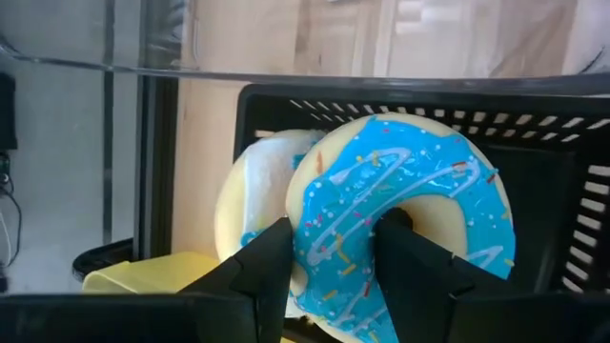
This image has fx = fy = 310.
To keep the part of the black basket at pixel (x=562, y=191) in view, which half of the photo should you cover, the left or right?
left
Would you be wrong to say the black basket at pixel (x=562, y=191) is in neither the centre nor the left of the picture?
no
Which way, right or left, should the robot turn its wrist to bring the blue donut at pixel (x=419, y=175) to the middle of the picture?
right
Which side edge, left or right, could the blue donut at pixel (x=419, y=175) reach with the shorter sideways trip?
right
